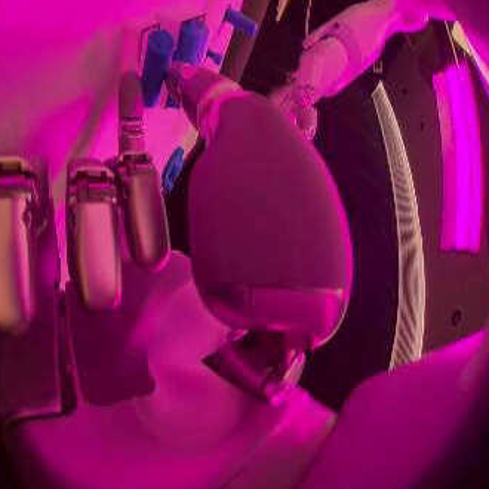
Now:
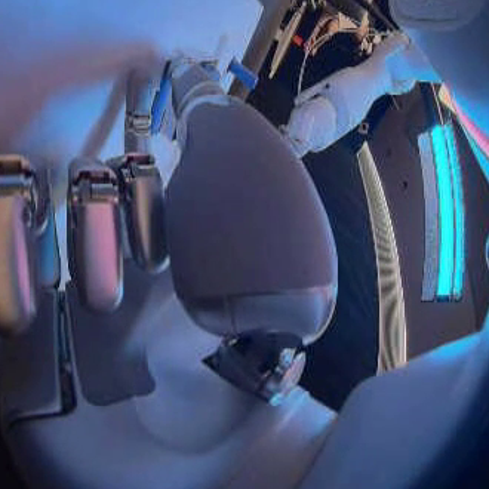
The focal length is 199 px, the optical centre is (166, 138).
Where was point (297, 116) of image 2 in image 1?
[306, 59]
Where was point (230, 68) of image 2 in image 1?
[226, 19]
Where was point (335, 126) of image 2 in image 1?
[347, 68]
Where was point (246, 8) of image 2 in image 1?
out of view
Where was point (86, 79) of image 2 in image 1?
[67, 73]
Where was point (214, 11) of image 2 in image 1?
out of view
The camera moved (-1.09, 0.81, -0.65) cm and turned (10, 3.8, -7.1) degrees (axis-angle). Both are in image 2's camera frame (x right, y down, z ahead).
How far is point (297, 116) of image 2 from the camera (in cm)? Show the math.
Match in image 1: (306, 59)
Lens distortion: too large to triangulate
Depth: about 40.0 cm
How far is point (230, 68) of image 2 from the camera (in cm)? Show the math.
Match in image 1: (226, 19)
Lens distortion: too large to triangulate
Depth: about 25.9 cm
